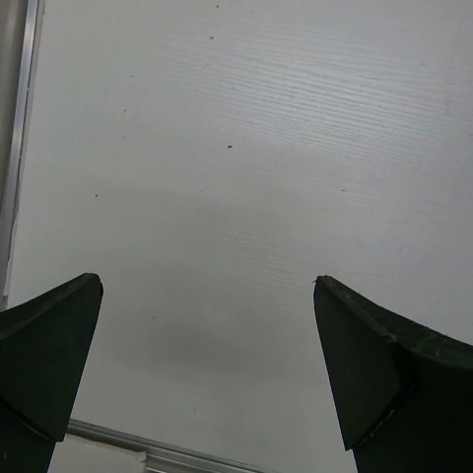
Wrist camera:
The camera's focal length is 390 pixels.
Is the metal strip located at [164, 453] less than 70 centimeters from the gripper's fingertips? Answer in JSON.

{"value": true}

